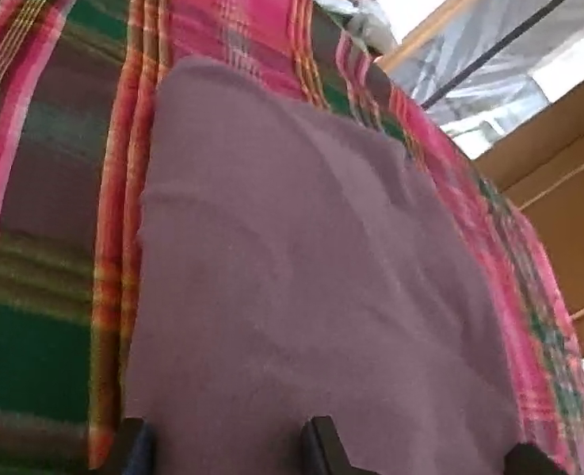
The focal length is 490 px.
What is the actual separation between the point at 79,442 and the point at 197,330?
0.157 feet

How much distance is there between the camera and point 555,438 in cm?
36.8

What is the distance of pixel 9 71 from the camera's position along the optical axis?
171mm

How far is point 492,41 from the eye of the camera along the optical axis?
1652 mm

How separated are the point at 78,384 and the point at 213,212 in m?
0.068

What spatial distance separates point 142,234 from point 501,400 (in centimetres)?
19.1

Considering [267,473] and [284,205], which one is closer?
[267,473]

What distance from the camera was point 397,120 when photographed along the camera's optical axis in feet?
1.562

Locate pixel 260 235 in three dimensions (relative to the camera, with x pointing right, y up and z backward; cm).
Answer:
(-1.0, 0.1, -15.7)

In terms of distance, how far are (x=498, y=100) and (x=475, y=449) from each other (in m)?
1.975

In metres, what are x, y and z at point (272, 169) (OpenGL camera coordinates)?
(-0.007, 0.025, -0.178)

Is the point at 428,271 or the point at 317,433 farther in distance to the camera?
the point at 428,271

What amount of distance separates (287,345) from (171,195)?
6.2cm

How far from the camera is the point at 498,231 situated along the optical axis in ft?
1.754

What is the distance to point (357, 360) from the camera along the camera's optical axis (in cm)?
15.8

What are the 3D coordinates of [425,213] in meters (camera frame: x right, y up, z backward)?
(0.075, 0.015, -0.269)

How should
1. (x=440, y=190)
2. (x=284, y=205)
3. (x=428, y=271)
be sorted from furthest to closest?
(x=440, y=190)
(x=428, y=271)
(x=284, y=205)

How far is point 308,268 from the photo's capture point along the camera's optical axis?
0.542ft

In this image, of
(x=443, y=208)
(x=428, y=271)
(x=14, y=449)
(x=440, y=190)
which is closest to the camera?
(x=14, y=449)

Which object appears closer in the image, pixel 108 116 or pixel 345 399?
pixel 345 399

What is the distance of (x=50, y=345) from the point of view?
0.130 meters

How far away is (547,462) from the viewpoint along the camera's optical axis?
196mm

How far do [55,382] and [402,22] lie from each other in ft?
4.668
